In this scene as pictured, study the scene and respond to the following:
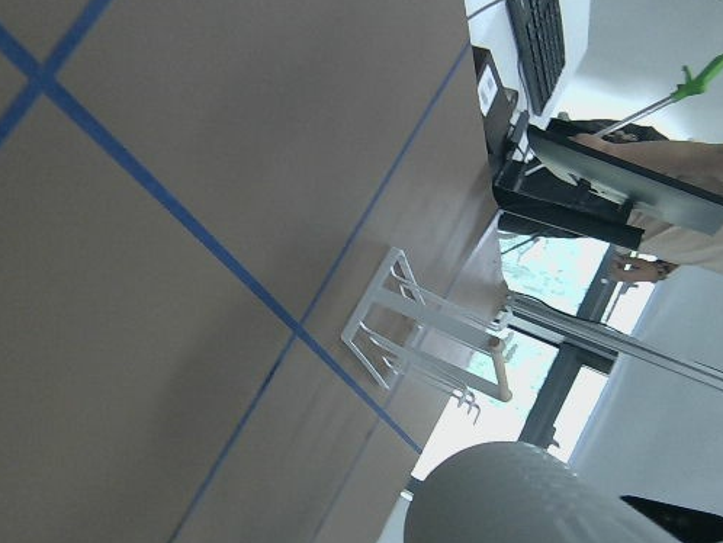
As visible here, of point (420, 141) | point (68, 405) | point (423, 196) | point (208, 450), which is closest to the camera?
point (68, 405)

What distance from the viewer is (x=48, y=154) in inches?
14.93

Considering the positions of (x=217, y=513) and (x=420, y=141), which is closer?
(x=217, y=513)

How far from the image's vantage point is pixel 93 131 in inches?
15.76

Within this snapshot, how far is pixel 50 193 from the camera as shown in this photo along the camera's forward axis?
1.284 ft

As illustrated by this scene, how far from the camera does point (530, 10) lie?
132.5cm

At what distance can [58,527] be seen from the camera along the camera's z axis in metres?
0.505

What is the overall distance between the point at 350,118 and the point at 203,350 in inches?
10.37

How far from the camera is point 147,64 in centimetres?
41.8

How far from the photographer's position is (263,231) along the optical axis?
61.2cm

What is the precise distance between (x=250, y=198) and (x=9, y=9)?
26.8 cm

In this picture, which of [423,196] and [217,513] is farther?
[423,196]

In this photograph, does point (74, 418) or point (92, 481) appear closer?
point (74, 418)

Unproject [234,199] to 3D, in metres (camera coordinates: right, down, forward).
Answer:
(-0.104, -0.059, 0.556)

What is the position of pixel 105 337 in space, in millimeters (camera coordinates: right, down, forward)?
(-180, 47, 475)

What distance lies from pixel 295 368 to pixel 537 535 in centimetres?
59.2

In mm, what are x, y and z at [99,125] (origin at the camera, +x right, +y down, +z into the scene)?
(-154, -86, 402)

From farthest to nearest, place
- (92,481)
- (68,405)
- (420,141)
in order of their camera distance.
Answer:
1. (420,141)
2. (92,481)
3. (68,405)

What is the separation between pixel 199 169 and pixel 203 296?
0.111 meters

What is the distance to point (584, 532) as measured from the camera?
15.6 centimetres

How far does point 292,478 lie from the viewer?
0.815m

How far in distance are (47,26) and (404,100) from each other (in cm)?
45.6

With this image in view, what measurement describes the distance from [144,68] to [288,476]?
538 millimetres
